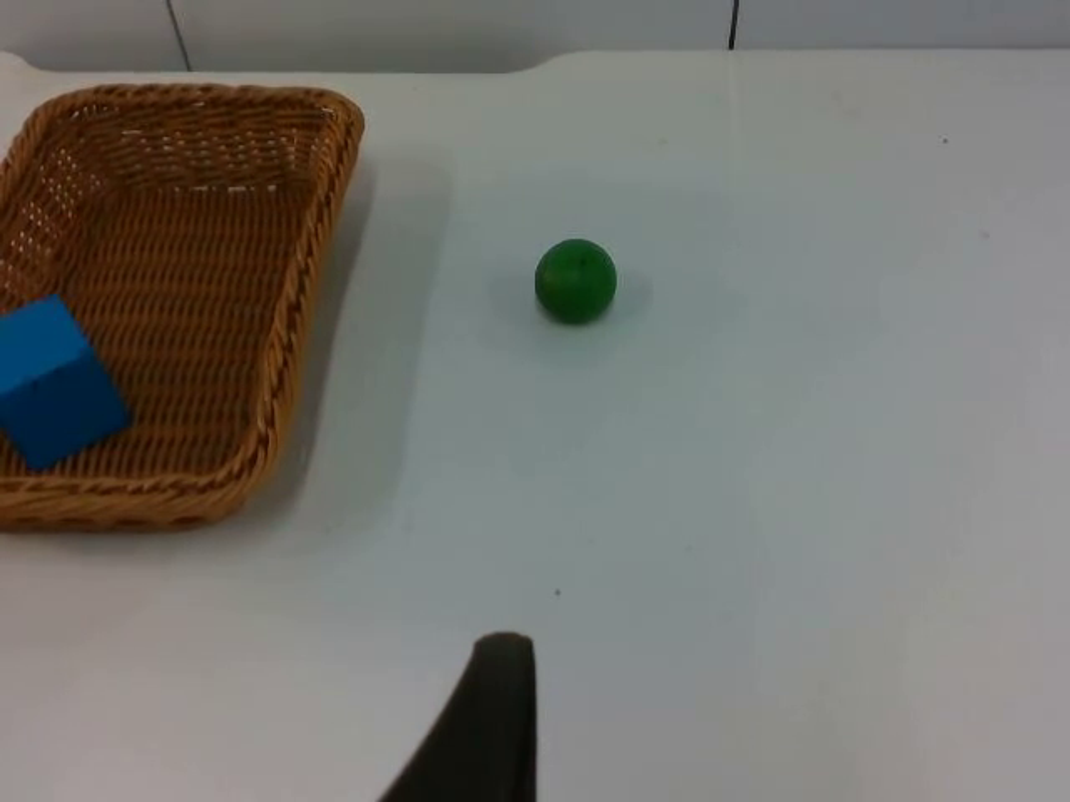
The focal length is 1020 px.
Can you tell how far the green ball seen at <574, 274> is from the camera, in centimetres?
Approximately 53.0 centimetres.
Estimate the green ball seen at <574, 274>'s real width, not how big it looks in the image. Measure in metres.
It's about 0.042 metres across.
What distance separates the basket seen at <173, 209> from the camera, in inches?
The basket seen at <173, 209> sits about 23.9 inches away.
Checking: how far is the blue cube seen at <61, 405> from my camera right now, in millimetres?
Roughly 461 millimetres.
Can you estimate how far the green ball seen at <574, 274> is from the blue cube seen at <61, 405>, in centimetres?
My estimate is 25.3 centimetres.
